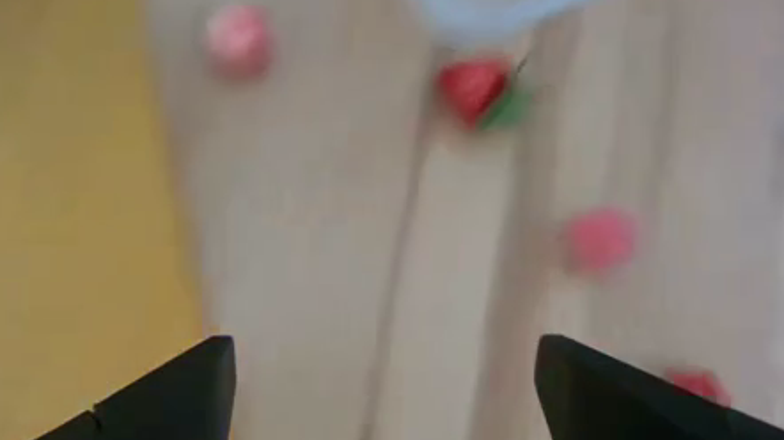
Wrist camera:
> I'd like to know the width of the red strawberry near [472, 82]. Use centimetres.
3.1 cm.
> width of the pink round toy fruit near [240, 41], in centimetres?
3.0 cm.
